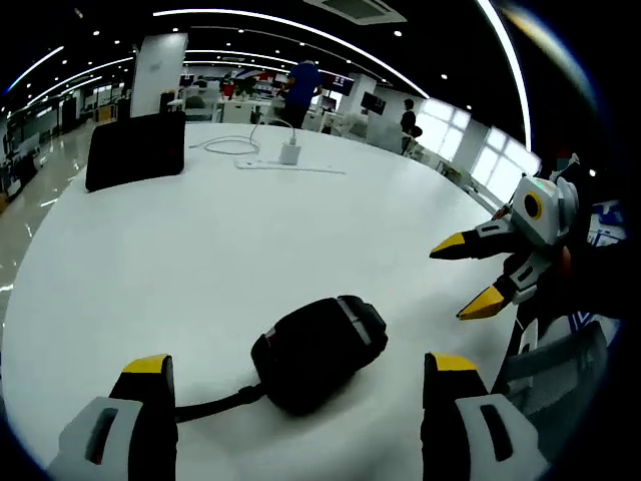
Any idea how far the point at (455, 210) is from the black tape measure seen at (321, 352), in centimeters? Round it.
About 71 cm apart.
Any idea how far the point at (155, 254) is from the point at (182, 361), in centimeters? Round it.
About 13 cm apart.
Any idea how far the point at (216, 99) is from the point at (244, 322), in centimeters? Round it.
About 301 cm apart.
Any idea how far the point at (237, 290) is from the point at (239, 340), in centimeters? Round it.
About 5 cm apart.
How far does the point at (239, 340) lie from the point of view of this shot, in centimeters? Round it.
Maybe 16 cm.
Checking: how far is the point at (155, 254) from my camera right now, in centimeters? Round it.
It's 20 cm away.
